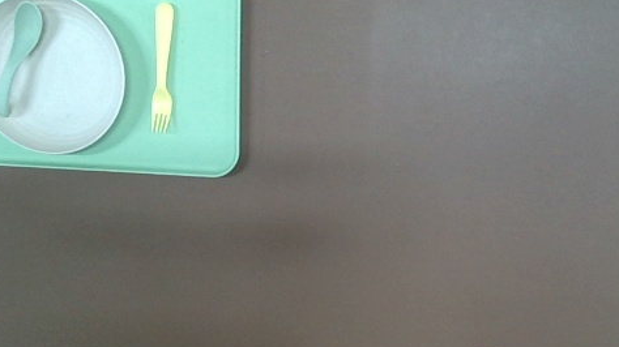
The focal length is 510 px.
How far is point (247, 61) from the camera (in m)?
0.627
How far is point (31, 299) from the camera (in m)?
0.697
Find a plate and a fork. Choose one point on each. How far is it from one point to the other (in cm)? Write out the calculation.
Plate: pixel (65, 91), depth ≈ 64.0 cm
Fork: pixel (165, 64), depth ≈ 62.9 cm
Gap across the image ≈ 13.6 cm
Depth gap = 64.0 − 62.9 = 1.1 cm
Straight-line distance = √(gap across the image² + depth gap²) = √(13.6² + 1.1²) = 13.6 cm
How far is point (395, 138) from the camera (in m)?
0.634
